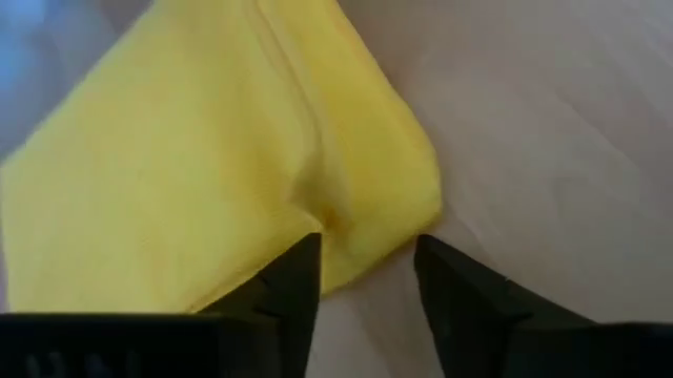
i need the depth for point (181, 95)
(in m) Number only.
0.164
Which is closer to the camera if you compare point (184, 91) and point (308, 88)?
point (308, 88)
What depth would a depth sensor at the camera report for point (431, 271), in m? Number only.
0.088
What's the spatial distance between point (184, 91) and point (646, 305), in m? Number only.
0.189
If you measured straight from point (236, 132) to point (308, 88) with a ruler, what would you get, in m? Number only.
0.038
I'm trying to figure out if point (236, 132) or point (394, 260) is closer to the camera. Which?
point (394, 260)
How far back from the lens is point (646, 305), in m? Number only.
0.087
